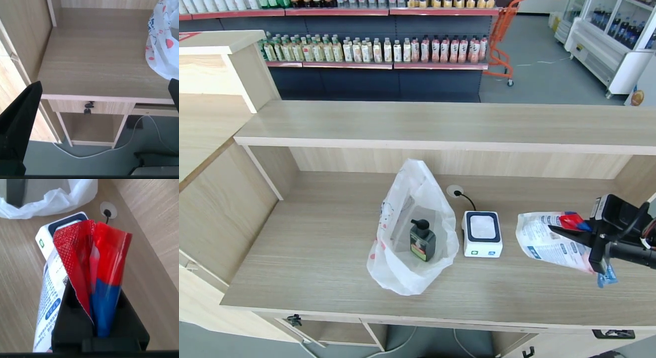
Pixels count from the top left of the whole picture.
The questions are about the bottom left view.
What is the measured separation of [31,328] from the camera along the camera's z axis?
0.990ft

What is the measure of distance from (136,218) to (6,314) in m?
0.424

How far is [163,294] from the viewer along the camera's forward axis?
0.485 meters

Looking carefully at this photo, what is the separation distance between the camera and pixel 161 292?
1.585 feet

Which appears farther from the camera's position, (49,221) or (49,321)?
(49,221)

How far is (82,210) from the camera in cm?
44.5

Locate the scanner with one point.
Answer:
[59,228]

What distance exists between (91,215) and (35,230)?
0.171 metres

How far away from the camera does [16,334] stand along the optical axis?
287 mm

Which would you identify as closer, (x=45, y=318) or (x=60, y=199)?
(x=45, y=318)

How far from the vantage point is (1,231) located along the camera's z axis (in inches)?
12.76

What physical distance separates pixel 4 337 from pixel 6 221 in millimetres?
238

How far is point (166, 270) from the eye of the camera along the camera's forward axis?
0.480 m

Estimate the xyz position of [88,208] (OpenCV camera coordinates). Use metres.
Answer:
(-0.003, -0.168, 0.455)

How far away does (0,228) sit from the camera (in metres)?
0.325

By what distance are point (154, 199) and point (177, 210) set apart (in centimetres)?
6.4

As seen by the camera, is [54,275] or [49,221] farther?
[49,221]

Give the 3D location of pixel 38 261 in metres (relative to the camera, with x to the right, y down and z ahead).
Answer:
(-0.112, -0.015, 0.343)
